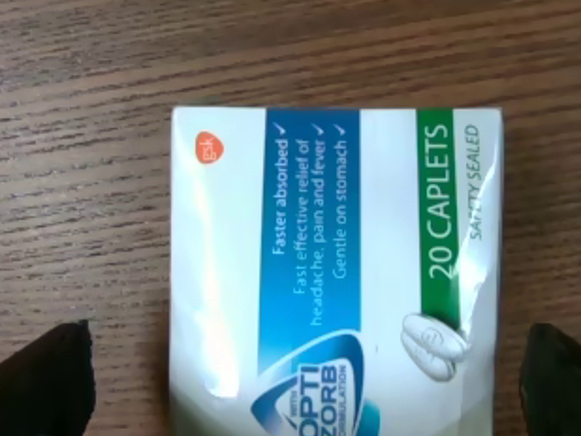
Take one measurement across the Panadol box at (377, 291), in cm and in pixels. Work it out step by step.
Physical span ≈ 4.7 cm
Edge pixels: (172, 290), (497, 292)
Span in pixels = √((497 − 172)² + (292 − 290)²) = 325 px
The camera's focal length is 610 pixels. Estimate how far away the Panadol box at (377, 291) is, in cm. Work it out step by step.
Distance from the camera = focal length × physical span ÷ span in pixels = 610 × 4.7 ÷ 325 = 8.8 cm
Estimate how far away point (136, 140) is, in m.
0.122
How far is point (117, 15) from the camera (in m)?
0.125
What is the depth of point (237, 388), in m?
0.085
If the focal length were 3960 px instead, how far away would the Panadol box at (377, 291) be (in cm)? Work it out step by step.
Distance from the camera = focal length × physical span ÷ span in pixels = 3960 × 4.7 ÷ 325 = 57.3 cm
